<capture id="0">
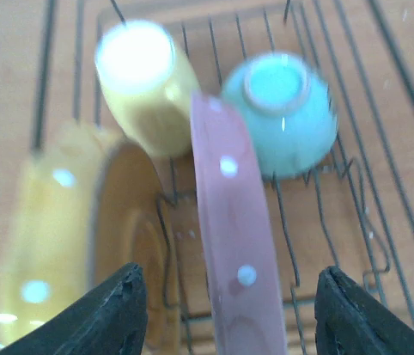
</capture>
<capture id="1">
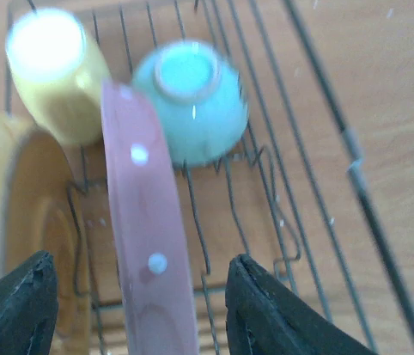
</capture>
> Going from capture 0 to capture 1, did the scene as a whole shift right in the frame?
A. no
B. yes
A
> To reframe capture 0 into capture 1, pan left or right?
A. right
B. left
A
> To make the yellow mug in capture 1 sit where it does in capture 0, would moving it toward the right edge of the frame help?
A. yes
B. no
A
